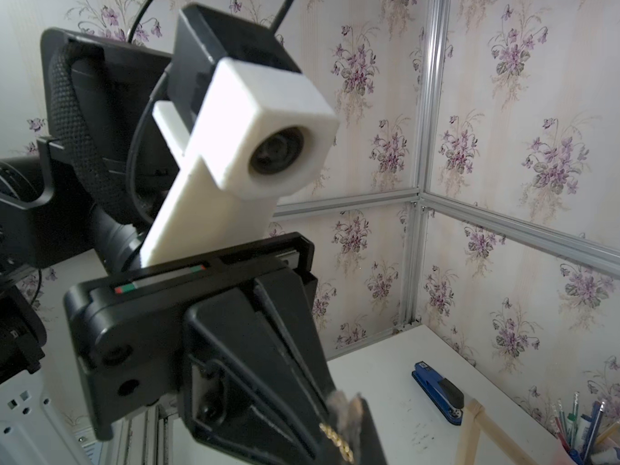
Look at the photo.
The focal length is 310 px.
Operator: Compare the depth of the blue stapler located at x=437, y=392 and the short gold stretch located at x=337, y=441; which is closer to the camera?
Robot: The short gold stretch.
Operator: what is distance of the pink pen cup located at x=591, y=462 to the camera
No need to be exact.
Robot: 441 millimeters.
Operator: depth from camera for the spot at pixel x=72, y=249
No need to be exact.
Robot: 207 millimeters.
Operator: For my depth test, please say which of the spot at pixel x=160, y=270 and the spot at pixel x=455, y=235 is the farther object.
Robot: The spot at pixel x=455, y=235.
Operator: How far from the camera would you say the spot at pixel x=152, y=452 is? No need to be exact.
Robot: 624 millimeters.
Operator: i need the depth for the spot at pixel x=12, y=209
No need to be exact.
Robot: 191 millimeters.
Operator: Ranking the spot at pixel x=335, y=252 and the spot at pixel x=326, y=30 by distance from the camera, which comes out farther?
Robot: The spot at pixel x=335, y=252.
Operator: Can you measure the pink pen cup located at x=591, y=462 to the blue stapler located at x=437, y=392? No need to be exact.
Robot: 271 millimeters.
